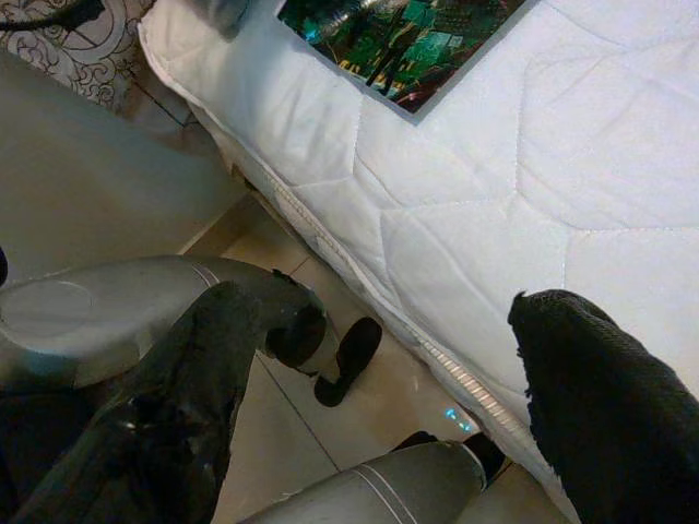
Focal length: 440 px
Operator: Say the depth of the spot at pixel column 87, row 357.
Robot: 312 mm.
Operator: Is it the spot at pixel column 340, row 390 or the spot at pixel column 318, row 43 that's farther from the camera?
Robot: The spot at pixel column 340, row 390.
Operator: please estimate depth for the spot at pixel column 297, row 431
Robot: 831 mm.
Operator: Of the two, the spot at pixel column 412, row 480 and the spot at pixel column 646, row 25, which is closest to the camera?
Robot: The spot at pixel column 646, row 25.
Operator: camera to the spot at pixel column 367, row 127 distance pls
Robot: 294 mm.
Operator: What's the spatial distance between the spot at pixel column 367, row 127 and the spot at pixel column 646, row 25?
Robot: 164 mm.
